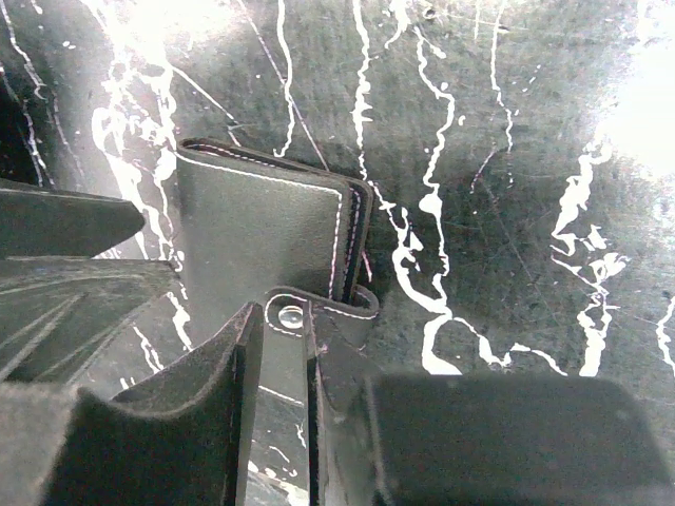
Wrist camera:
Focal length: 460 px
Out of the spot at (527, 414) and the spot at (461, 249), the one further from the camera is the spot at (461, 249).
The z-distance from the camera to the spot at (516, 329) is 158 mm.
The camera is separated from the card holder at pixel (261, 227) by 161 mm.
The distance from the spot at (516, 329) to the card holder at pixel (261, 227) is 94 mm.
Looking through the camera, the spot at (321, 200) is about 146 mm away.
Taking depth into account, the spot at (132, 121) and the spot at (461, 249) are 144 mm apart.
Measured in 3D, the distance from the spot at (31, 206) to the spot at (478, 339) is 173 mm.
